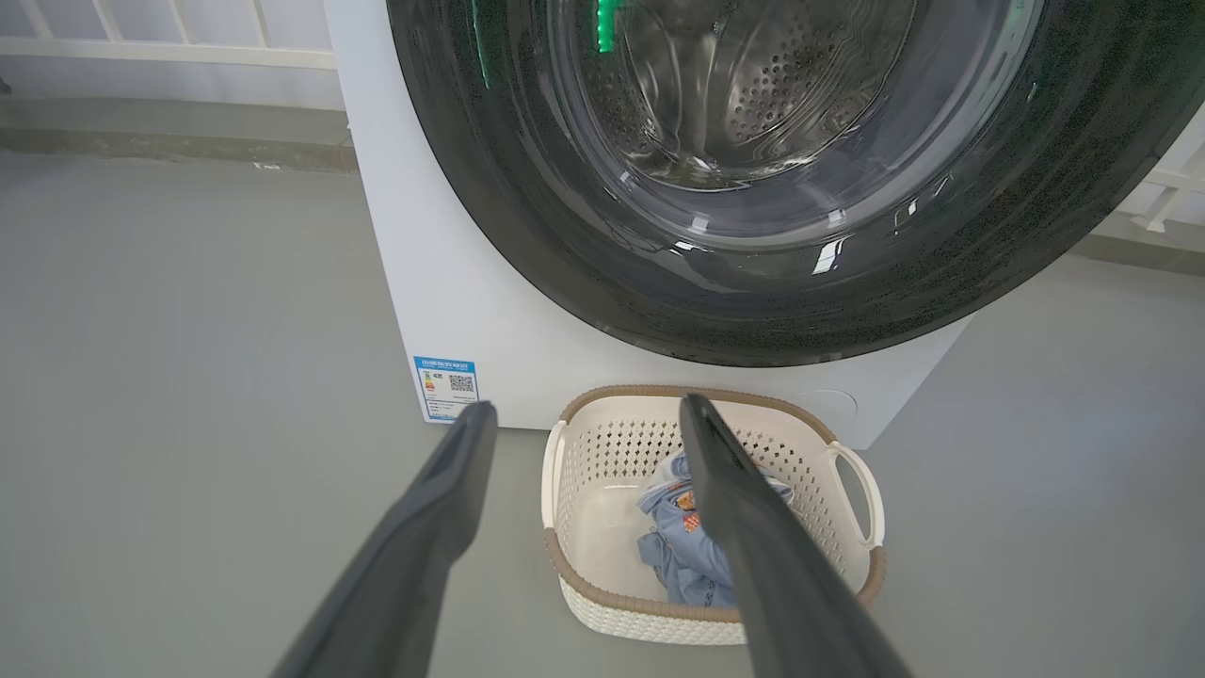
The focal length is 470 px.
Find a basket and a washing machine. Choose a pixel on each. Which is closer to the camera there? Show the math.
Basket: pixel (613, 436), depth: about 50.9 cm
Washing machine: pixel (717, 194), depth: about 39.6 cm
Compare the depths: 39.6 < 50.9
Closer: washing machine
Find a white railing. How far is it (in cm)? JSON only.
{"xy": [169, 53], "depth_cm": 98.1}
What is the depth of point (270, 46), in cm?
100.1
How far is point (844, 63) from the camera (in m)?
0.34
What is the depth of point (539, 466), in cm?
54.9
